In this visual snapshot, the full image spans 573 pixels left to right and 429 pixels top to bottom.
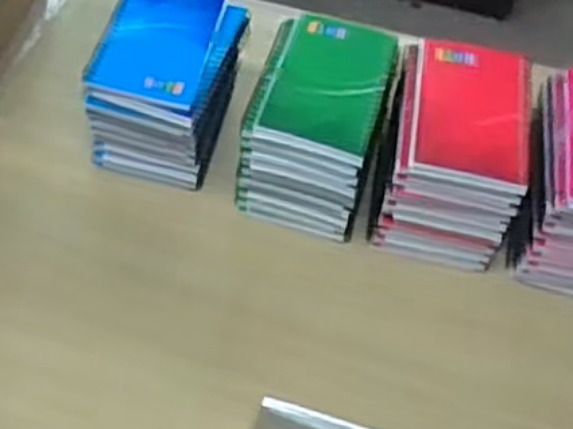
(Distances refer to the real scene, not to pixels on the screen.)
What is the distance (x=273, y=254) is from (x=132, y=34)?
0.678 feet

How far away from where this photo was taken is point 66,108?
0.818 metres

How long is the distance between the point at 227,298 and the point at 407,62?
237 mm

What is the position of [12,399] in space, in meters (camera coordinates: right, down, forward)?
(-0.194, 0.132, 0.645)

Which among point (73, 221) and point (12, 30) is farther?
point (12, 30)

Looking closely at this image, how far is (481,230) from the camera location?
2.324 feet

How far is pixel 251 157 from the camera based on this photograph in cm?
69.1

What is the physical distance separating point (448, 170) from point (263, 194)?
150 millimetres

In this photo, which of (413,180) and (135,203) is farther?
(135,203)

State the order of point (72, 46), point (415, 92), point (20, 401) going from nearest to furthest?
point (20, 401) < point (415, 92) < point (72, 46)

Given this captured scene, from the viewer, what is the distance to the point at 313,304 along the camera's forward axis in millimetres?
708

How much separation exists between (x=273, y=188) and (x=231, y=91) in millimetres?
129

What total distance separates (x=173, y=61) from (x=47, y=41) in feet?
0.755

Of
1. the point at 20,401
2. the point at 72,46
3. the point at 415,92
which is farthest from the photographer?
the point at 72,46

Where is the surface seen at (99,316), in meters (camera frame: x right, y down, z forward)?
(-0.143, 0.078, 0.697)

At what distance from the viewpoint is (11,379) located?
2.140 feet

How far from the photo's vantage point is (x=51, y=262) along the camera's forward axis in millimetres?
721

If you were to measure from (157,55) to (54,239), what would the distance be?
17.2 centimetres

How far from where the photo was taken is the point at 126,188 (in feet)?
2.552

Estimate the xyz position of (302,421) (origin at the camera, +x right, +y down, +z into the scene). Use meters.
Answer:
(0.010, 0.142, 0.643)

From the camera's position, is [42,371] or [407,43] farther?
[407,43]

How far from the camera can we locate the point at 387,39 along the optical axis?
74.2cm

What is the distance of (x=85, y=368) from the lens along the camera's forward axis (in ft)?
2.199
